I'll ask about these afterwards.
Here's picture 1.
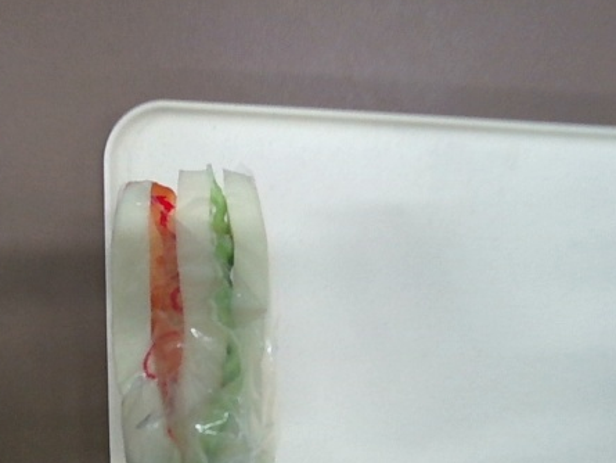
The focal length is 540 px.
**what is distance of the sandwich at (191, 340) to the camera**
15.4 cm

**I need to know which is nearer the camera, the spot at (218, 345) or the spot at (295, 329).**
the spot at (218, 345)

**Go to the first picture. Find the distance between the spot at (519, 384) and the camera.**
34.2 cm

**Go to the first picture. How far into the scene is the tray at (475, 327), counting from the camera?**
33.3 cm

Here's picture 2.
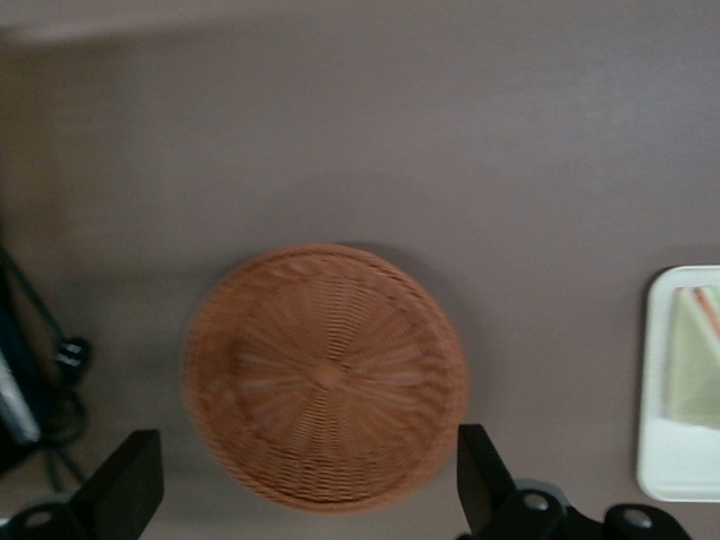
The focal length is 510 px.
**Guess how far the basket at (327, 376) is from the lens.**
56.5 cm

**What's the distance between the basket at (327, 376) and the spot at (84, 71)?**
41.8 cm

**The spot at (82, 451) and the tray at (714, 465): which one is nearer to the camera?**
the tray at (714, 465)

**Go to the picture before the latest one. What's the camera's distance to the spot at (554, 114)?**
32.0 cm

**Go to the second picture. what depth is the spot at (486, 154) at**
51.4 cm

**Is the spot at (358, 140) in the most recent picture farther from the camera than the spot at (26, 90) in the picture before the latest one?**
yes

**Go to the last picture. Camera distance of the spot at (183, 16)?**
52.6 cm

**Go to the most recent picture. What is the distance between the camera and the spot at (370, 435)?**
57.2 cm

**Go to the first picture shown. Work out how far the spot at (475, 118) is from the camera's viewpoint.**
31.5 cm

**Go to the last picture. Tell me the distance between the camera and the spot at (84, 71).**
55.0 cm

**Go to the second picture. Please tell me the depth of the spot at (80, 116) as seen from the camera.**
56.0 cm

